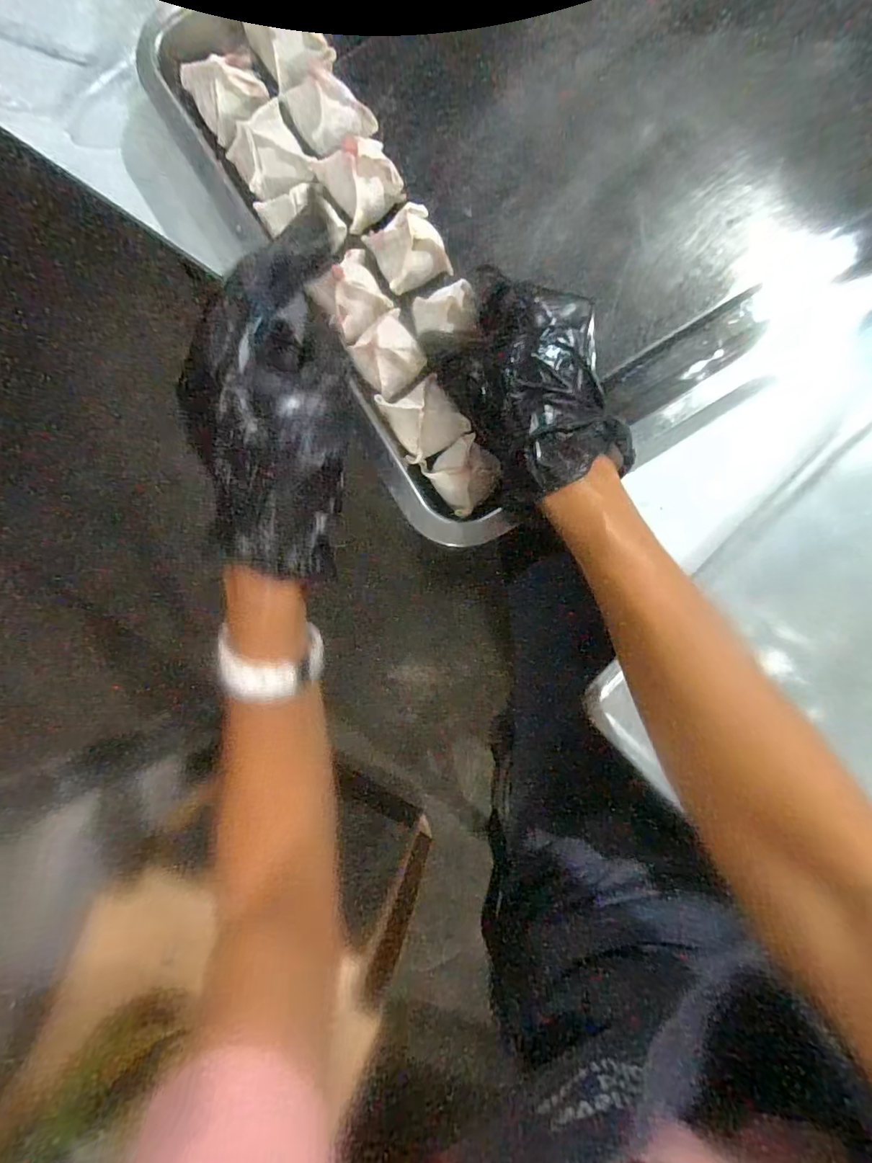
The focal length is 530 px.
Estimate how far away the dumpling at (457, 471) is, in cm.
32.6
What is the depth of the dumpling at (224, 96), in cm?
34.1
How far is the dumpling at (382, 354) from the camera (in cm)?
33.2
